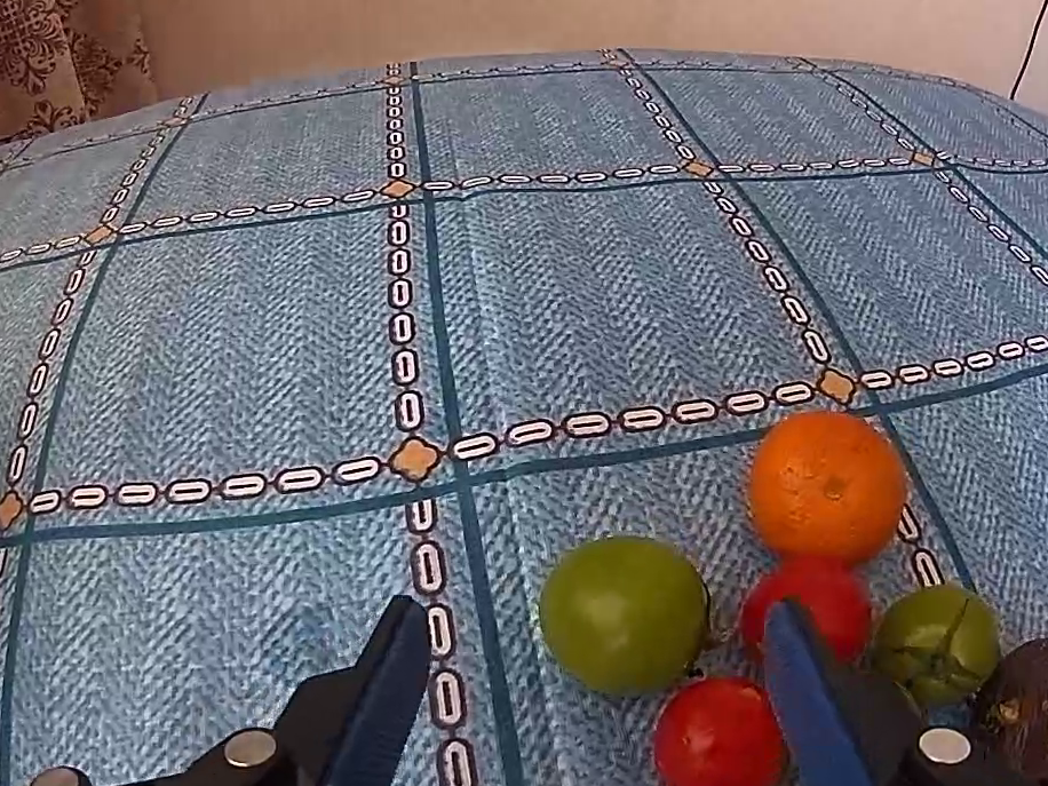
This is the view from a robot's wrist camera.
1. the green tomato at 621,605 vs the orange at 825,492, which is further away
orange
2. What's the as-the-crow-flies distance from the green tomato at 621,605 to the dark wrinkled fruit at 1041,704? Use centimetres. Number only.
9.7
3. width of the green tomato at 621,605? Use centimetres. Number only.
3.3
